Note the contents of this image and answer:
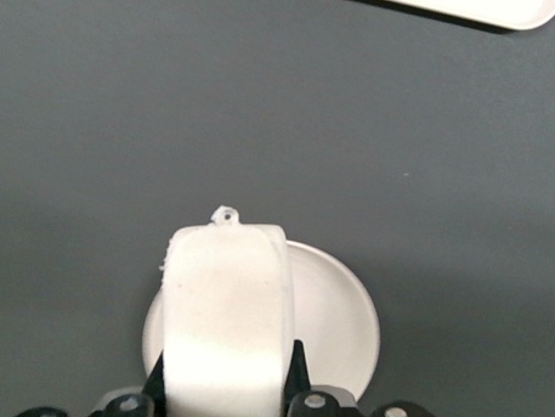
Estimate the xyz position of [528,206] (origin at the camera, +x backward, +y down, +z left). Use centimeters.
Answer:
(-41.7, -0.2, -22.1)

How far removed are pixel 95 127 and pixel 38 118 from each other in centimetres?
4.6

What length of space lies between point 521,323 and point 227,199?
298 millimetres

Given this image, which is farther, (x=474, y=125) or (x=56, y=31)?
(x=474, y=125)

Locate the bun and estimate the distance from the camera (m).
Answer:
[227, 332], 0.138 m

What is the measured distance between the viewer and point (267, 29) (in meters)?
0.369

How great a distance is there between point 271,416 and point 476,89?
0.343 m

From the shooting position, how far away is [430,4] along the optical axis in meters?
0.365

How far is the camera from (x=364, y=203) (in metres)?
0.407

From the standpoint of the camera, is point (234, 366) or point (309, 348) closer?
point (234, 366)

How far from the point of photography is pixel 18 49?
0.359 metres

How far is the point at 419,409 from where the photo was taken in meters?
0.114

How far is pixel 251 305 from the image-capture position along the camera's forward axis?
0.141 m

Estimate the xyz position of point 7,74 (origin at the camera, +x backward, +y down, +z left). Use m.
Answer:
(-0.362, -0.105, 0.212)

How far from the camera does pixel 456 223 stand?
1.367 ft

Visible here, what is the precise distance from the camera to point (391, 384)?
1.478ft

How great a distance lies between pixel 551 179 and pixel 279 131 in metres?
0.241

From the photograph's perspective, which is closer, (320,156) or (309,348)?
(320,156)
